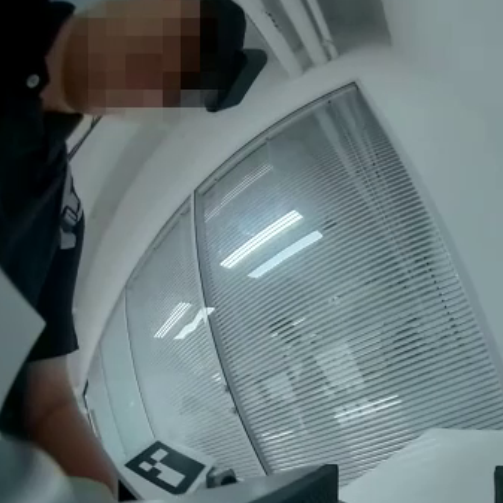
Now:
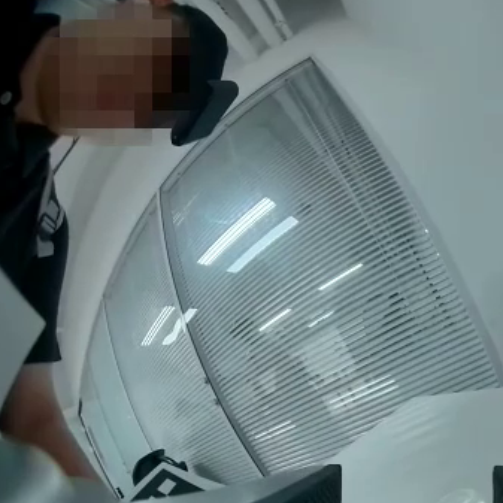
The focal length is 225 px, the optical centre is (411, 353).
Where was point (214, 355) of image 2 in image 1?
[228, 354]
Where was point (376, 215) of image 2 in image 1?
[403, 242]
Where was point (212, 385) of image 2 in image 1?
[222, 385]
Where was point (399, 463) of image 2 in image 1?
[414, 484]
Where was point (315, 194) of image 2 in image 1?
[344, 212]
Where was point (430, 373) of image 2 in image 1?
[439, 397]
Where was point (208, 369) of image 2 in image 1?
[218, 369]
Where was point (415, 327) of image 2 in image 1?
[430, 353]
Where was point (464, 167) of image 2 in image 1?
[491, 206]
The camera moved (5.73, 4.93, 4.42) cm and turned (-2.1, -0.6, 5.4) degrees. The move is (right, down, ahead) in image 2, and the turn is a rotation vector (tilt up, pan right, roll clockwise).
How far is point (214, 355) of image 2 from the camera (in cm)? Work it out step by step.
In image 1: (228, 354)
Lens distortion: too large to triangulate
Depth by eye: about 81.2 cm
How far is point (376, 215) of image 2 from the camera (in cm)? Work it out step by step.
In image 1: (403, 242)
Lens distortion: too large to triangulate
Depth by eye: about 67.4 cm
